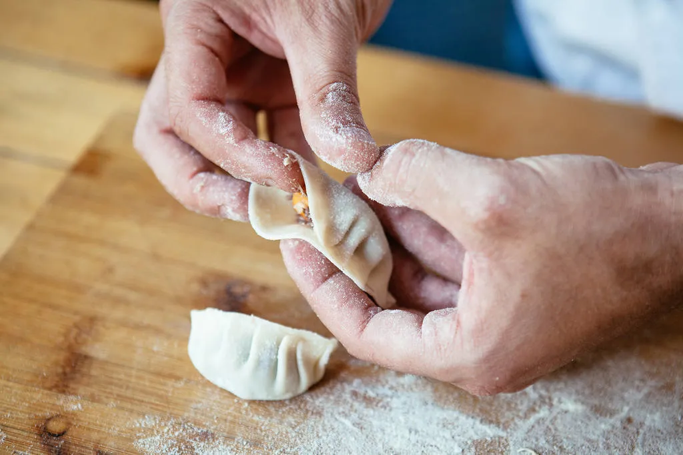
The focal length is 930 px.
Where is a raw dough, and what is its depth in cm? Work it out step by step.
Pixel: (329, 228)
Endpoints: (251, 185), (391, 271)
Size in pixels = √((391 − 251)² + (271 − 185)²) = 164 px
Actual size ≈ 7.0 cm
Depth = focal length × actual size ÷ size in pixels = 930 × 7.0 ÷ 164 = 39.7 cm
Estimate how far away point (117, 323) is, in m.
0.414
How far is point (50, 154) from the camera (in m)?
0.495
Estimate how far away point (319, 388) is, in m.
0.398
